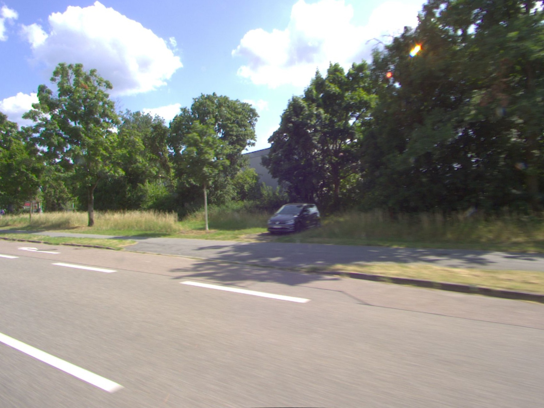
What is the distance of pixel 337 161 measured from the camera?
1107 inches

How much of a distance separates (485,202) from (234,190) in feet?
86.1

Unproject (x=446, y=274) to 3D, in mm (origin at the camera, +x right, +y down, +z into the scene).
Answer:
(3925, 1521, 7312)

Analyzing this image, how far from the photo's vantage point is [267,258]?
10.9 metres

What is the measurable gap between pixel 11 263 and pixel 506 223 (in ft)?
59.5

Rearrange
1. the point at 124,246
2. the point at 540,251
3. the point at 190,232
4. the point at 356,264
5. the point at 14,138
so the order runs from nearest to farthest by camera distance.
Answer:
the point at 356,264 → the point at 540,251 → the point at 124,246 → the point at 190,232 → the point at 14,138

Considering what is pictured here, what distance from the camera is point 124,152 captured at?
29.7 m

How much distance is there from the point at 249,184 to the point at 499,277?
3719cm

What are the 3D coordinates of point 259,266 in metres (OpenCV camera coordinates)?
(-0.37, 1.76, 9.74)

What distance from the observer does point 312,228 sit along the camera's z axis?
1702 centimetres

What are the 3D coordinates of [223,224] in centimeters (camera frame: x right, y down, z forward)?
(-358, 148, 2504)

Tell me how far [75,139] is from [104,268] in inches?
932

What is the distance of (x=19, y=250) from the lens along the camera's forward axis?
14835 millimetres

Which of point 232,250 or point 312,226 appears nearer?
point 232,250

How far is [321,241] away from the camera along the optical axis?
14186mm

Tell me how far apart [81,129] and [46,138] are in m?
3.39

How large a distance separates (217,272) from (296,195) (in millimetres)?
24793

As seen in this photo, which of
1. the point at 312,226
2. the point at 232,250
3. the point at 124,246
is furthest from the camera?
the point at 312,226

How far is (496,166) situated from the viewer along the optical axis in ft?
47.7

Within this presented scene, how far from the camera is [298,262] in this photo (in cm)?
998

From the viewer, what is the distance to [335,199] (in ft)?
92.2

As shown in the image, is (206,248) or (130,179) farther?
(130,179)

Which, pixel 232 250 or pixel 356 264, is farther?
pixel 232 250
